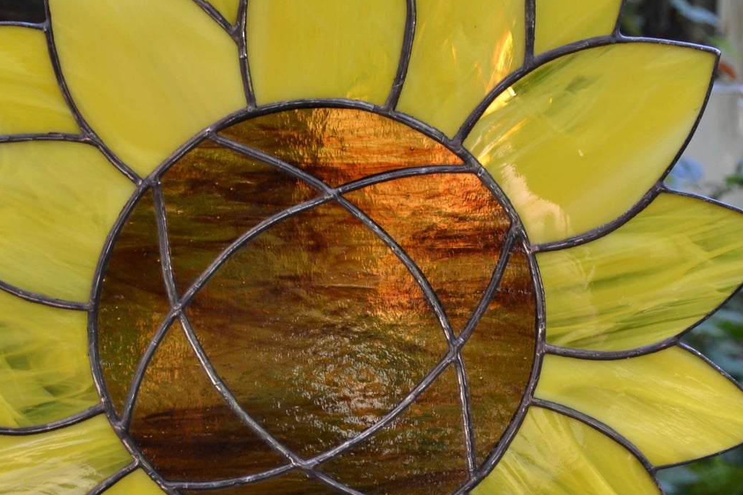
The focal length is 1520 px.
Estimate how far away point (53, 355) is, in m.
0.633
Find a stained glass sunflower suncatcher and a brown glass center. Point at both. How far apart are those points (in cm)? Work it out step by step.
Stained glass sunflower suncatcher: at (312, 301), depth ≈ 63.2 cm
Brown glass center: at (316, 323), depth ≈ 63.2 cm
Offset across the image ≈ 0.9 cm
Depth offset = 63.2 - 63.2 = 0.0 cm
Total distance = √(offset across the image² + depth offset²) = √(0.9² + 0.0²) = 0.9 cm
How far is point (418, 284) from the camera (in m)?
0.631
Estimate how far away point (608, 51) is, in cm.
61.7
